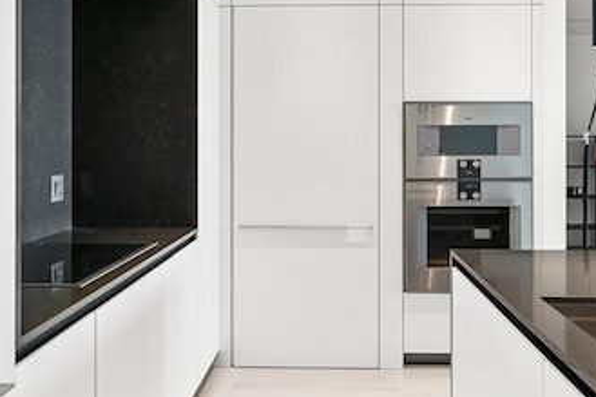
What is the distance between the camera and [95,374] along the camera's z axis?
1.81 m

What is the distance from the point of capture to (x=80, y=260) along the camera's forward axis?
7.77ft

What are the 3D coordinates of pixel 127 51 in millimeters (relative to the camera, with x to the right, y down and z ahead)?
(-809, -701, 3057)

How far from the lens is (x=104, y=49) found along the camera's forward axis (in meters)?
3.06

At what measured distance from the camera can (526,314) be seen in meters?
1.57

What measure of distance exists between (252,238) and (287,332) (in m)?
0.59

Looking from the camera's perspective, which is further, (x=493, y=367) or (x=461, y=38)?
(x=461, y=38)

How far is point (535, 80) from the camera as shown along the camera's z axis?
3.66m

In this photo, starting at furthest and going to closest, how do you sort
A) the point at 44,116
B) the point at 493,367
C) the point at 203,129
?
the point at 203,129 → the point at 44,116 → the point at 493,367

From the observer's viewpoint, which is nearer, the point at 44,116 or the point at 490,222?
the point at 44,116

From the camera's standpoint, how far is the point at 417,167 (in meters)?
3.75

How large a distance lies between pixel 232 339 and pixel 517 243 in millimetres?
1741

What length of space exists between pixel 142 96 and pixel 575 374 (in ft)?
7.91

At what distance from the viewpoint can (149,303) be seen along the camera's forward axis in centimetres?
235

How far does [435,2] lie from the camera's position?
364 cm

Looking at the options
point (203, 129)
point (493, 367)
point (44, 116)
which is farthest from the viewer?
point (203, 129)

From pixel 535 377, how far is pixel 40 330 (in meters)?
1.08

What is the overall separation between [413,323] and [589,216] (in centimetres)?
409

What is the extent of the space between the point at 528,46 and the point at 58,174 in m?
2.61

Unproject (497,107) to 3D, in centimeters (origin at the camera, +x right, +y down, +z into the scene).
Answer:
(115, -52, 367)

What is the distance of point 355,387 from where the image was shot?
3591 millimetres

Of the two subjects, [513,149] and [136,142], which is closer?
[136,142]

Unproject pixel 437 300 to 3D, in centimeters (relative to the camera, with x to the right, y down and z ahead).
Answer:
(82, 58, 382)
